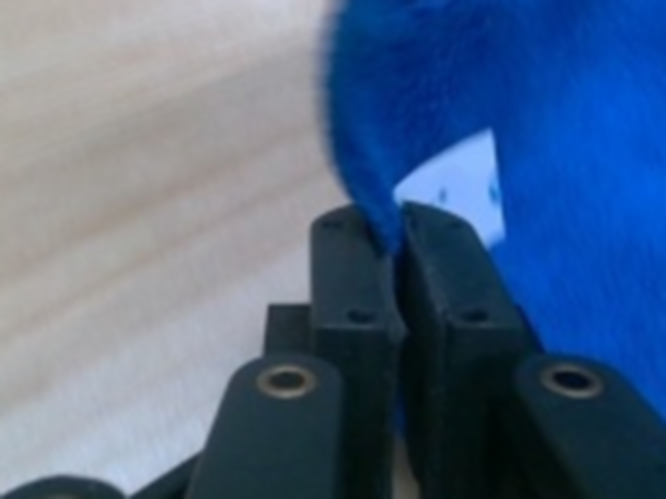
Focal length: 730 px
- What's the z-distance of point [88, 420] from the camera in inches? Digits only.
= 4.6
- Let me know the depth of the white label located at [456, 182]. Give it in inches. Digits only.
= 4.8
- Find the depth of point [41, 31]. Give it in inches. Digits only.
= 6.0
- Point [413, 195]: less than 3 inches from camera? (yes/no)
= no
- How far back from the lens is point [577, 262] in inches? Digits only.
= 4.6
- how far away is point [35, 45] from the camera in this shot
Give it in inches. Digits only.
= 5.9
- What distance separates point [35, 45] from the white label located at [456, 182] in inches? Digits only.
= 3.7
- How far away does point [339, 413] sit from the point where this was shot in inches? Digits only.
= 2.7
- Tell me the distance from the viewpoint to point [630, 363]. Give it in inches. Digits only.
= 4.3
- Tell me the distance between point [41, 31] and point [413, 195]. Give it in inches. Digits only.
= 3.6
